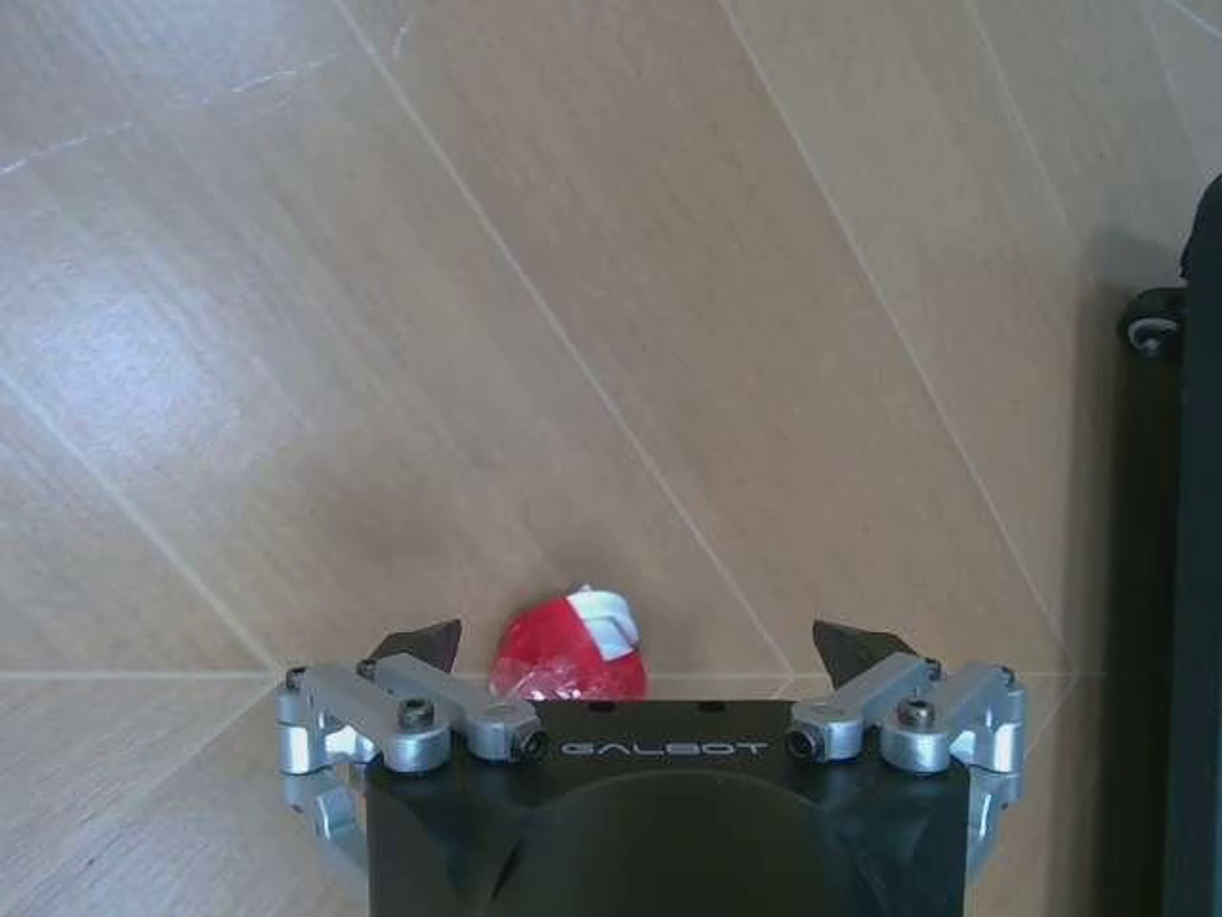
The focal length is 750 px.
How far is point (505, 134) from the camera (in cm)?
26.6
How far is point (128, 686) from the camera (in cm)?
21.6
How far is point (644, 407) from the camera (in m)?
0.29
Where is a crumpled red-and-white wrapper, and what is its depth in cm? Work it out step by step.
Location: (569, 652)
Endpoints: (500, 644), (637, 642)
Apparent span = sqrt((637 - 500)^2 + (644 - 642)^2) = 137 px
Real span: about 4.6 cm
Distance from the camera = focal length * real span / apparent span = 750 * 4.6 / 137 = 25.2 cm
